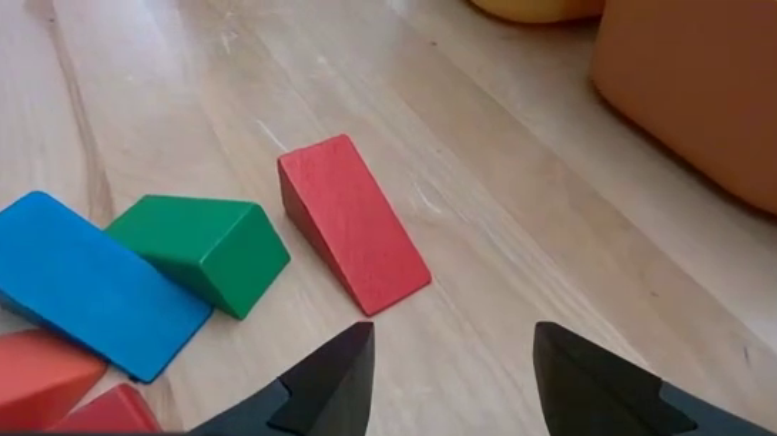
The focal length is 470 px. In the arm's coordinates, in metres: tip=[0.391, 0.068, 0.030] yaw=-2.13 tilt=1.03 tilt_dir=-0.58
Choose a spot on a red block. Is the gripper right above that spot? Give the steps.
Red block: at (337, 204)
Where the gripper would land: (442, 402)
Gap right in the picture ≈ -0.036 m
Gap up in the picture ≈ 0.063 m
Picture right, in the arm's axes = (cos(yaw), sin(yaw)) = (cos(-2.13), sin(-2.13)) = (-0.531, -0.848)
Picture up, in the arm's axes = (-sin(yaw), cos(yaw)) = (0.848, -0.531)
Move = gap right · picture right + gap up · picture up = -0.036 · (-0.531, -0.848) + 0.063 · (0.848, -0.531) = (0.073, -0.003) m
Target = tip + move = (0.391, 0.068) + (0.073, -0.003) = (0.464, 0.065) m
Distance to move = √(0.073² + (-0.003)²) = 0.073 m
Lined up (within 0.02 m)? 0.073 ≥ 0.02, so no
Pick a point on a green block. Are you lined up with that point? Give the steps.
Green block: at (210, 241)
Where the gripper would land: (442, 402)
Gap right in the picture ≈ -0.072 m
Gap up in the picture ≈ 0.039 m
Picture right, in the arm's axes = (cos(yaw), sin(yaw)) = (cos(-2.13), sin(-2.13)) = (-0.531, -0.848)
Picture up, in the arm's axes = (-sin(yaw), cos(yaw)) = (0.848, -0.531)
Move = gap right · picture right + gap up · picture up = -0.072 · (-0.531, -0.848) + 0.039 · (0.848, -0.531) = (0.071, 0.040) m
Target = tip + move = (0.391, 0.068) + (0.071, 0.040) = (0.462, 0.108) m
Distance to move = √(0.071² + 0.040²) = 0.081 m
Lined up (within 0.02 m)? 0.081 ≥ 0.02, so no
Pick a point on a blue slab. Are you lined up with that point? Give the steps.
Blue slab: at (52, 268)
Where the gripper would land: (442, 402)
Gap right in the picture ≈ -0.114 m
Gap up in the picture ≈ 0.026 m
Picture right, in the arm's axes = (cos(yaw), sin(yaw)) = (cos(-2.13), sin(-2.13)) = (-0.531, -0.848)
Picture up, in the arm's axes = (-sin(yaw), cos(yaw)) = (0.848, -0.531)
Move = gap right · picture right + gap up · picture up = -0.114 · (-0.531, -0.848) + 0.026 · (0.848, -0.531) = (0.083, 0.083) m
Target = tip + move = (0.391, 0.068) + (0.083, 0.083) = (0.474, 0.151) m
Distance to move = √(0.083² + 0.083²) = 0.117 m
Lined up (within 0.02 m)? 0.117 ≥ 0.02, so no
